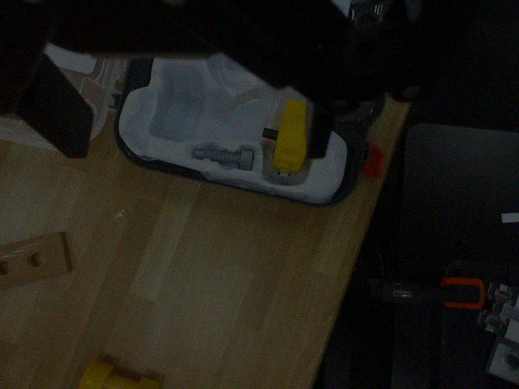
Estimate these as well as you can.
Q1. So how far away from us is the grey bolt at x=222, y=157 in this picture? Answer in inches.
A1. about 13.8 in

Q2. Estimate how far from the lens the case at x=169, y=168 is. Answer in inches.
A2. about 13.9 in

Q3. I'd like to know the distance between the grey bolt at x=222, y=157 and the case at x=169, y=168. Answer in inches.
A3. about 1.9 in

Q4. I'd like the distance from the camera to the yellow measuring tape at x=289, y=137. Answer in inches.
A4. about 13.3 in

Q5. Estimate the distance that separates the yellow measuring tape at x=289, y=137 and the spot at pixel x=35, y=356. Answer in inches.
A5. about 12.4 in

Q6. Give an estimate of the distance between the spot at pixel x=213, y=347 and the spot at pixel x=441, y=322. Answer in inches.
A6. about 8.6 in

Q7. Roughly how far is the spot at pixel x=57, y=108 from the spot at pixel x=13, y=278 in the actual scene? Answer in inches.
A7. about 12.4 in

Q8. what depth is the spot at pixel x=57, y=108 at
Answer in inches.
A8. about 5.4 in

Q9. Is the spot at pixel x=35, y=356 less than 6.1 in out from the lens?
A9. no

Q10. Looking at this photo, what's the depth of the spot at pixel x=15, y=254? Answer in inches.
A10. about 15.2 in

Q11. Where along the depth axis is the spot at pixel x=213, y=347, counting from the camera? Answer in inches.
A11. about 15.1 in

